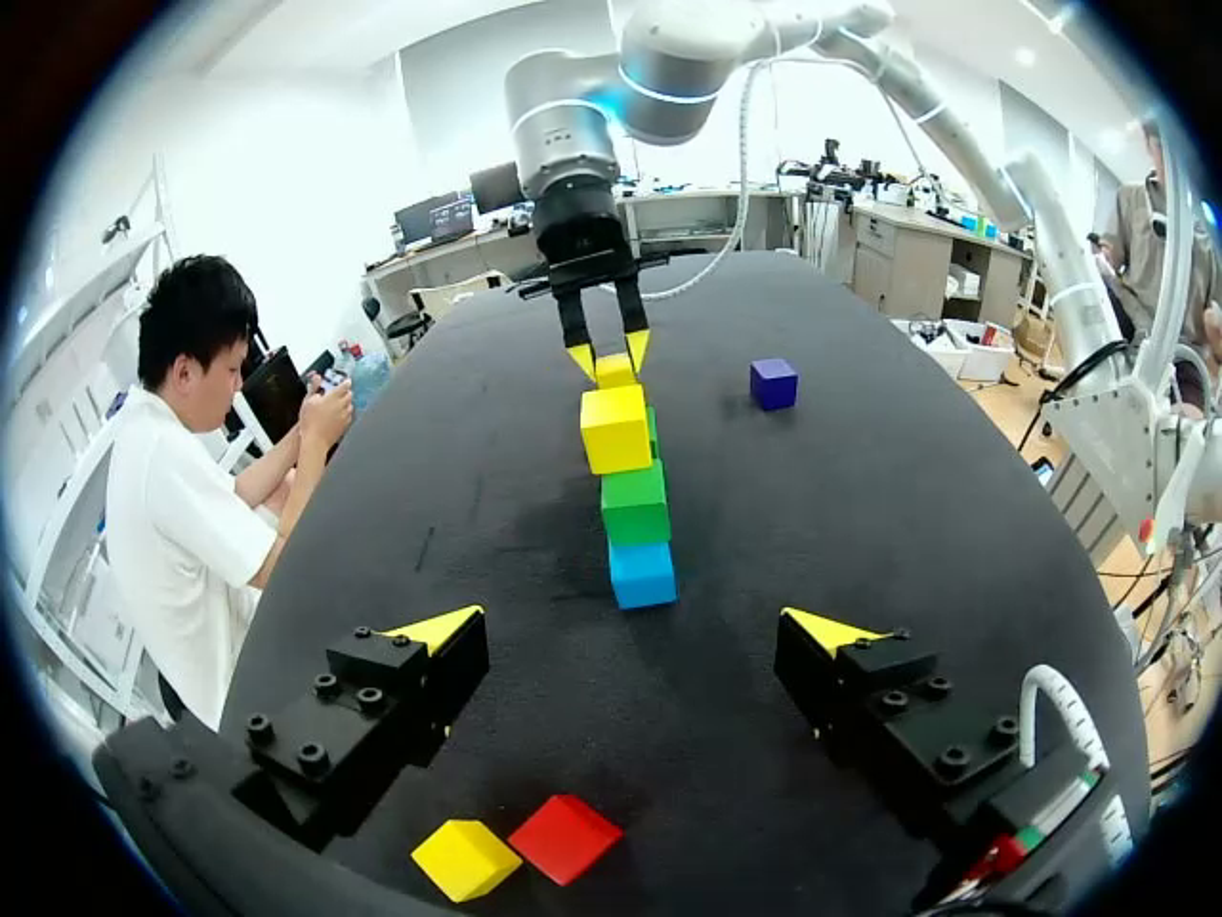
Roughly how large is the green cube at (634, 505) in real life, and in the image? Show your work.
Physical span: about 3.6 cm
Edge pixels: (630, 472), (639, 544)
Span in pixels = sqrt((639 - 630)^2 + (544 - 472)^2) = 73 px
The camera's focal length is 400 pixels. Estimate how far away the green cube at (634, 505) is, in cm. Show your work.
Depth = focal length * physical span / span in pixels = 400 * 3.6 / 73 = 19.7 cm
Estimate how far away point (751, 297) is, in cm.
50.4
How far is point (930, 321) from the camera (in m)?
1.542
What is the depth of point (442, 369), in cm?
47.2
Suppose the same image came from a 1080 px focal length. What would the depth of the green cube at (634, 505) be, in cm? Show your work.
Depth = focal length * physical span / span in pixels = 1080 * 3.6 / 73 = 53.3 cm
